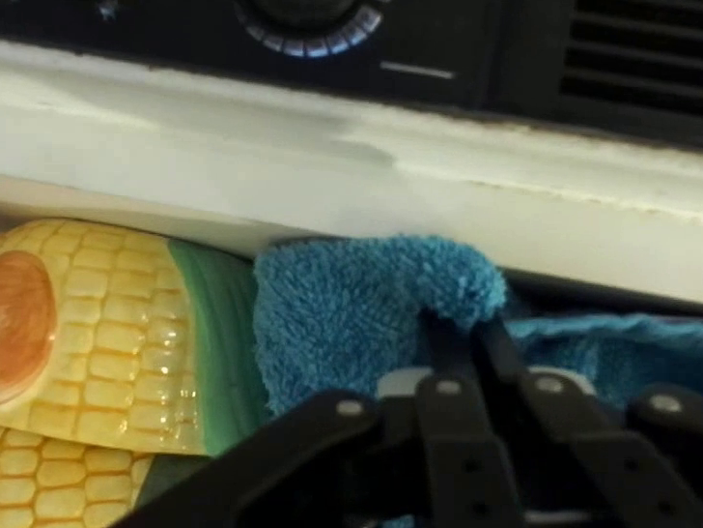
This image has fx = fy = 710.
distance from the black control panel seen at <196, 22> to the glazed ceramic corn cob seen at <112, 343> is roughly 100 millimetres
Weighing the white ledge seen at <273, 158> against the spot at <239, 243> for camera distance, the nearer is the white ledge seen at <273, 158>.
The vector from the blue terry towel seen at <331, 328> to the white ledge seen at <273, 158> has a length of 46 millimetres.
